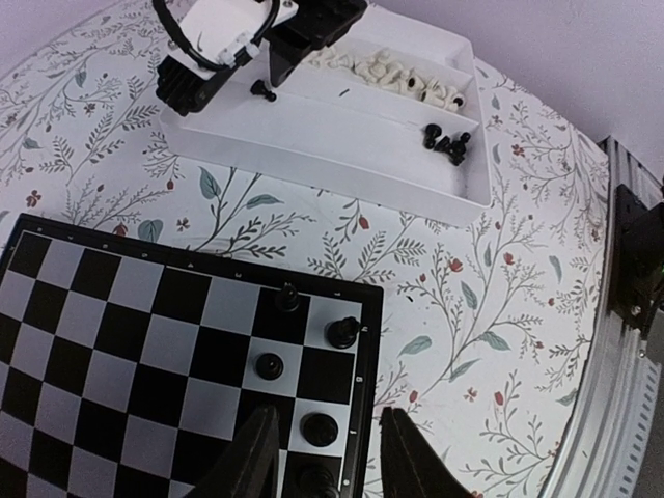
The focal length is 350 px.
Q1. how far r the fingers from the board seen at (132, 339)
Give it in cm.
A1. 15.0 cm

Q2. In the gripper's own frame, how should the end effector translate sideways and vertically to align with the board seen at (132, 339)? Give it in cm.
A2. left: 11.9 cm / down: 4.5 cm

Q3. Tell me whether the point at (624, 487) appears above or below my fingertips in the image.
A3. below

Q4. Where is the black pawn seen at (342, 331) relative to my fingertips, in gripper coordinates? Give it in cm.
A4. right: 0.7 cm / down: 4.2 cm / forward: 9.4 cm

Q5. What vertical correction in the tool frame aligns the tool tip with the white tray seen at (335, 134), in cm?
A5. up: 4.5 cm

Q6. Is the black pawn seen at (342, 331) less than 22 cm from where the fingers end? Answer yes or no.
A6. yes

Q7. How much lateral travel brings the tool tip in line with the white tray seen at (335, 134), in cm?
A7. right: 0.4 cm

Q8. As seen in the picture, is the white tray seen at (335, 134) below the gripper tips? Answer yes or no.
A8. no

